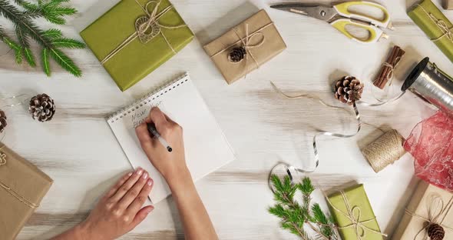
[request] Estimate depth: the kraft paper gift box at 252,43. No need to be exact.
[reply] 97 centimeters
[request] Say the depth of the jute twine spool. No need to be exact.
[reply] 99 centimeters
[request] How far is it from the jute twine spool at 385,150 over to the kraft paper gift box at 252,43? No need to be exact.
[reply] 33 centimeters
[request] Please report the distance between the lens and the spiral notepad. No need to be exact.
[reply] 101 centimeters
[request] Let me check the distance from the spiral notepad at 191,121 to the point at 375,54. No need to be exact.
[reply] 39 centimeters
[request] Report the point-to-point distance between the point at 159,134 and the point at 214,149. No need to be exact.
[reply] 11 centimeters
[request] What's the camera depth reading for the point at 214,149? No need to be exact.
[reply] 101 centimeters
